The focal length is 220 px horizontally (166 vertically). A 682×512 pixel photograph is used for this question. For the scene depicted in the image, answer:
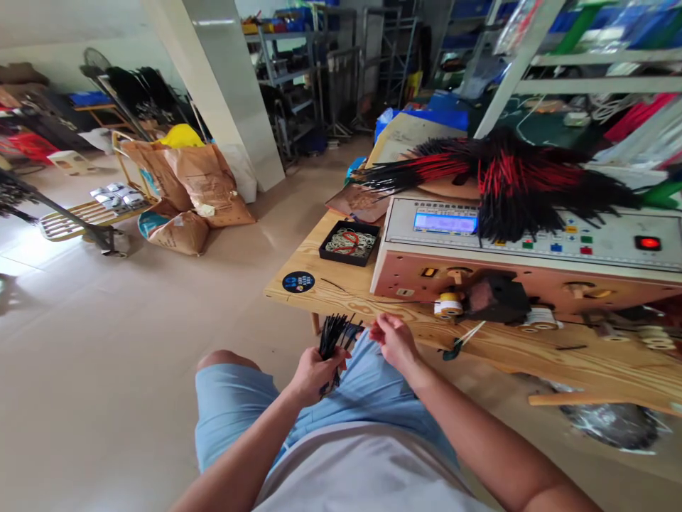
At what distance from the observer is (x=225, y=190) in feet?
5.47

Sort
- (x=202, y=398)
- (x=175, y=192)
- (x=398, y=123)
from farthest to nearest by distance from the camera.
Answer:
1. (x=175, y=192)
2. (x=398, y=123)
3. (x=202, y=398)

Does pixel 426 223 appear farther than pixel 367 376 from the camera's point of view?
No

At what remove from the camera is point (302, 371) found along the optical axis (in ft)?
1.26

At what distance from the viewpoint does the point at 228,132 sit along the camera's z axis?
1.78 m

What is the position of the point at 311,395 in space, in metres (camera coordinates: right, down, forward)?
(-0.049, 0.311, 0.364)

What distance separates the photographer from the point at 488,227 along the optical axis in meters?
0.39

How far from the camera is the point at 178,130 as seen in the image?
5.847 feet

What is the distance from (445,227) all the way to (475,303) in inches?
7.33

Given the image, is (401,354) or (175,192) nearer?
(401,354)

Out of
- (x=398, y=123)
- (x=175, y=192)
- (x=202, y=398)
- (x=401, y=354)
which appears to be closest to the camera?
(x=401, y=354)

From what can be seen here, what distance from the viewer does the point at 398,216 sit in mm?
428

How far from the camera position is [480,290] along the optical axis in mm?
399

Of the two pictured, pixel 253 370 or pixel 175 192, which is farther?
pixel 175 192

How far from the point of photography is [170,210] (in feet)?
6.24

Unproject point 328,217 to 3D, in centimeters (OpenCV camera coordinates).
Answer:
(-4.9, -19.5, 87.1)

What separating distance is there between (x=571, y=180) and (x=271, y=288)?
2.305 ft

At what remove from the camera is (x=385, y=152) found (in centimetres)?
89.3

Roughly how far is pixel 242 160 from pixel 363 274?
6.246ft

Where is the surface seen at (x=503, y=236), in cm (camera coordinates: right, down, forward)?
(26.8, -4.3, 38.9)

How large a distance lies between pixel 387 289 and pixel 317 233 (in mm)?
399

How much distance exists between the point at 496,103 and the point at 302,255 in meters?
0.73

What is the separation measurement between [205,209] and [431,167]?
1796mm
